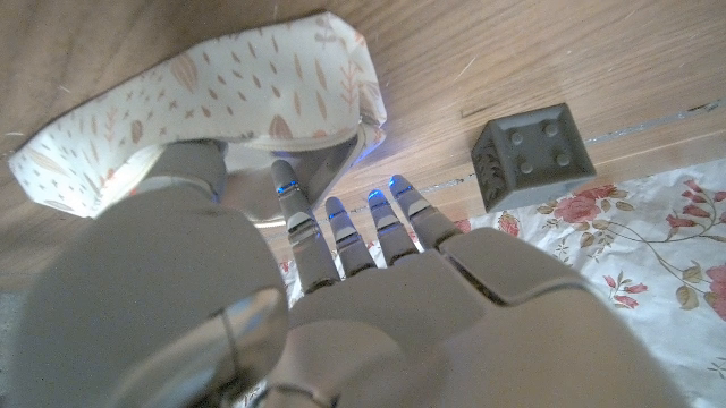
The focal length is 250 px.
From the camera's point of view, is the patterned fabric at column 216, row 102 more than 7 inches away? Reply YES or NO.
NO
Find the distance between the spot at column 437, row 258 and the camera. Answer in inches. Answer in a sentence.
Measured from the camera, the spot at column 437, row 258 is 3.0 inches away.
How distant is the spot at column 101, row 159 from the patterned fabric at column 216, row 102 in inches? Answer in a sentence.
The vector from the patterned fabric at column 216, row 102 to the spot at column 101, row 159 has a length of 2.5 inches.
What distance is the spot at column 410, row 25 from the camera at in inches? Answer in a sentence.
The spot at column 410, row 25 has a depth from the camera of 4.2 inches.
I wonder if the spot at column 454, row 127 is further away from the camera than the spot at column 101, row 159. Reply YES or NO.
YES
